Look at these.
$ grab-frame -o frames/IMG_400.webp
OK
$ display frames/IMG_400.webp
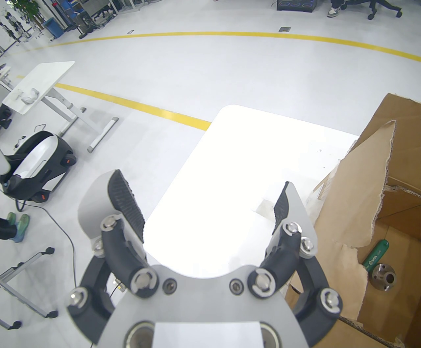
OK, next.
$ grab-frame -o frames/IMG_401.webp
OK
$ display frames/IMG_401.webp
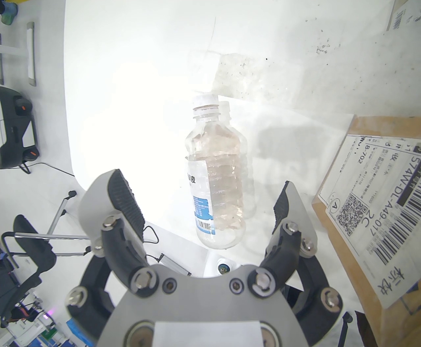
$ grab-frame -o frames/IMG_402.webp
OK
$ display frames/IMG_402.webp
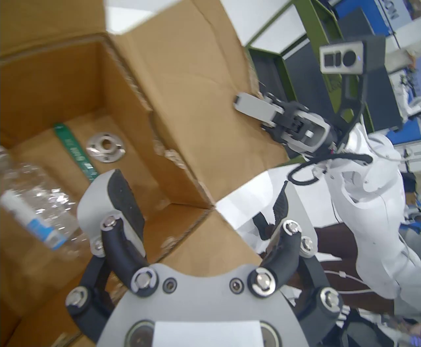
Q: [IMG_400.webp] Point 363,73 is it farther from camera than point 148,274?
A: Yes
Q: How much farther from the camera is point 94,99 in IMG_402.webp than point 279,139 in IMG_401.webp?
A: 0.06 m
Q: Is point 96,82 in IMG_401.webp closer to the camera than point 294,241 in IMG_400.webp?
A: No
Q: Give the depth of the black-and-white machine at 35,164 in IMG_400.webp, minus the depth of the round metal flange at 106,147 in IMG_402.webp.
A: 0.99 m
